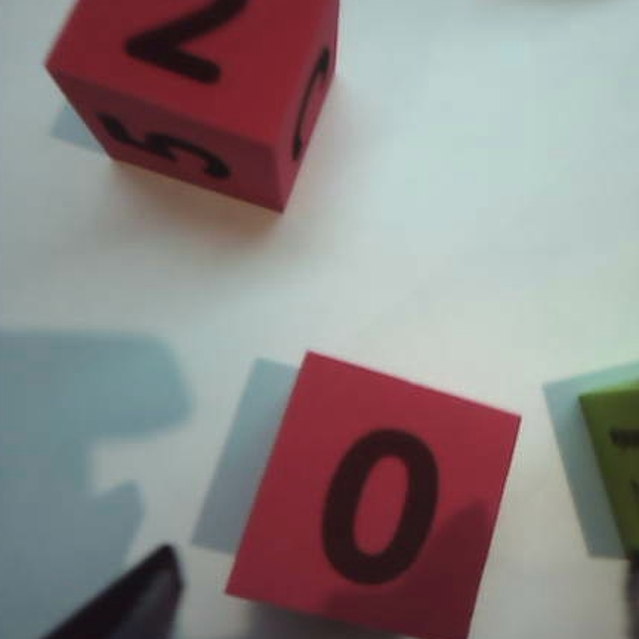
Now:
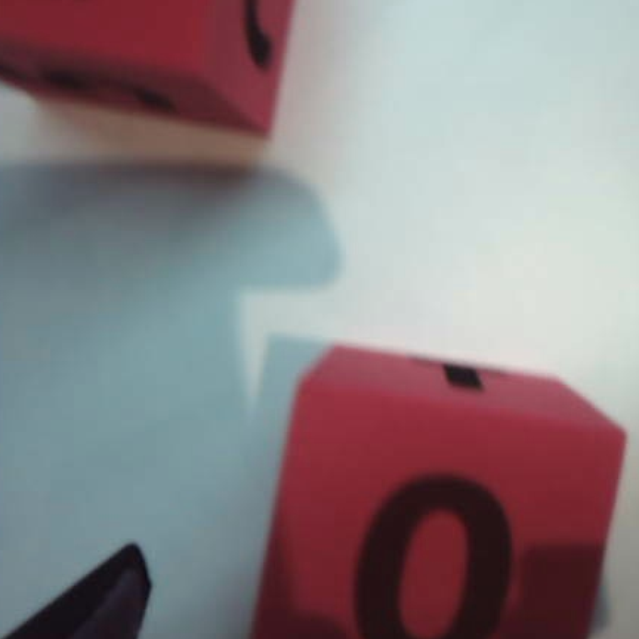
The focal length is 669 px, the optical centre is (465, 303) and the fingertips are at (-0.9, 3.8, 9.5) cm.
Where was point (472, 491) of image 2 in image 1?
[414, 444]
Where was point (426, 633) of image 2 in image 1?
[372, 549]
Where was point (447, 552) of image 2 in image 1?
[392, 487]
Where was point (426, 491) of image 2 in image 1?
[382, 438]
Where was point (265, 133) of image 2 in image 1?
[281, 213]
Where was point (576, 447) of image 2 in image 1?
[487, 423]
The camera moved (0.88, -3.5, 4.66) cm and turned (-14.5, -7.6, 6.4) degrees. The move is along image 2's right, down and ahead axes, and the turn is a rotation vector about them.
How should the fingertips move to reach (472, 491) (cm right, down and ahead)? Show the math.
In image 1: (414, 444)
Lens distortion: small
Corrected for the turn = (414, 444) rotated by (14.5, 7.6, -6.4) degrees = (510, 272)
Disparity in y = 272 - 491 = -219 px
Pixels from centre = 272 - 303 = -31 px
Depth = (focal length * move down - pixels from centre * move ahead) / disparity = (669 * (-3.5) - (-31) * 4.66) / (-219) = (-2341.5 - (-144.46)) / (-219) = -2197.04 / (-219) = 10.0 cm
Right of the camera = (x - centre x) * depth / focal length = (472 - 465) * 10.0 / 669 = 0.1 cm
Down from the camera = (y - centre y) * depth / focal length = (491 - 303) * 10.0 / 669 = 2.8 cm
From the fingertips = (right, down, depth) - fingertips = (0.1, 2.8, 10.0) - (-0.9, 3.8, 9.5) = (1.0, -1.0, 0.5) cm
If I closed now, would that point be between the fingertips? maybe
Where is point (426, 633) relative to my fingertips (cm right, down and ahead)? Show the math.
In image 1: (372, 549)
Lens distortion: small
Corrected for the turn = (372, 549) rotated by (14.5, 7.6, -6.4) degrees = (481, 372)
Disparity in y = 372 - 633 = -261 px
Pixels from centre = 372 - 303 = 69 px
Depth = (focal length * move down - pixels from centre * move ahead) / disparity = (669 * (-3.5) - 69 * 4.66) / (-261) = (-2341.5 - 321.54) / (-261) = -2663.04 / (-261) = 10.2 cm
Right of the camera = (x - centre x) * depth / focal length = (426 - 465) * 10.2 / 669 = -0.6 cm
Down from the camera = (y - centre y) * depth / focal length = (633 - 303) * 10.2 / 669 = 5.0 cm
From the fingertips = (right, down, depth) - fingertips = (-0.6, 5.0, 10.2) - (-0.9, 3.8, 9.5) = (0.3, 1.2, 0.7) cm
If I closed now, would that point be between the fingertips? maybe
